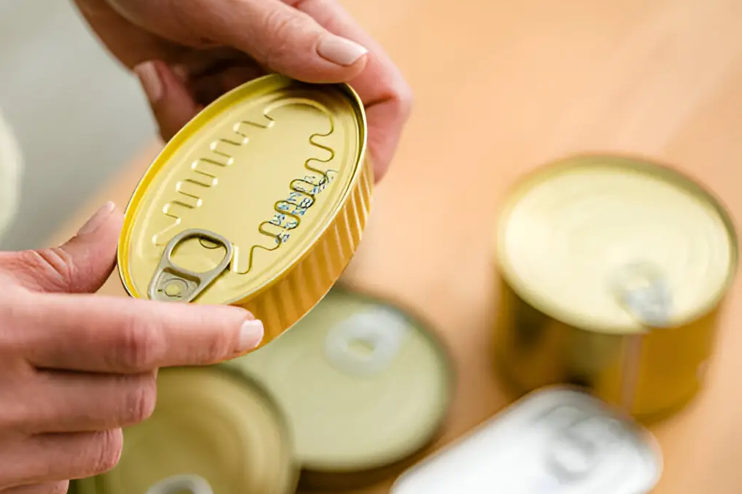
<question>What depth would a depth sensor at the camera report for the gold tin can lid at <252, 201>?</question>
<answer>455 mm.</answer>
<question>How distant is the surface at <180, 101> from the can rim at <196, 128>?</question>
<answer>89 mm.</answer>
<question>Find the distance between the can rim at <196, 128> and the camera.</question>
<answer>487 mm.</answer>
